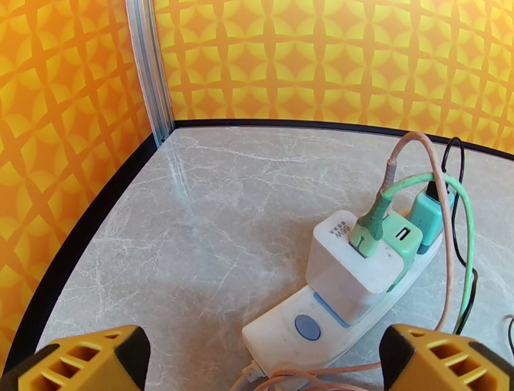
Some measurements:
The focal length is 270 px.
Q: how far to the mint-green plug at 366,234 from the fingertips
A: ~66mm
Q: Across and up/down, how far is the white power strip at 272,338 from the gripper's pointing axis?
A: right by 5mm and down by 52mm
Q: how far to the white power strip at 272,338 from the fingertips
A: ~63mm
